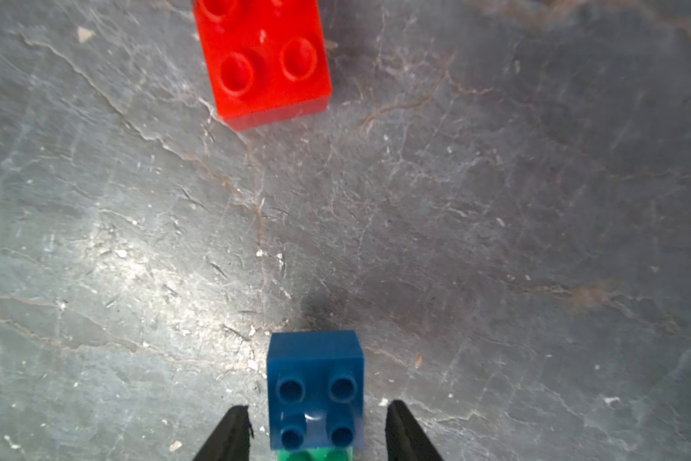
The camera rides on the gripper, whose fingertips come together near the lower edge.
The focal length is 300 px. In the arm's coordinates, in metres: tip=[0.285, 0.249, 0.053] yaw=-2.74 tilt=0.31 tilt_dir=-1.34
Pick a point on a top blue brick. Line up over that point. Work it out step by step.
Top blue brick: at (316, 363)
Where the gripper would land: (315, 424)
Error right in the picture ≈ 0.000 m
Error up in the picture ≈ 0.021 m
Picture right, in the arm's axes = (cos(yaw), sin(yaw)) = (cos(-2.74), sin(-2.74)) = (-0.920, -0.391)
Picture up, in the arm's axes = (-sin(yaw), cos(yaw)) = (0.391, -0.920)
Move = error right * picture right + error up * picture up = 0.000 * (-0.920, -0.391) + 0.021 * (0.391, -0.920) = (0.008, -0.019) m
New position = tip + move = (0.285, 0.249) + (0.008, -0.019) = (0.293, 0.230) m
Length of the move = sqrt(0.008^2 + (-0.019)^2) = 0.021 m
Already lined up (within 0.02 m)? 0.021 >= 0.02, so no
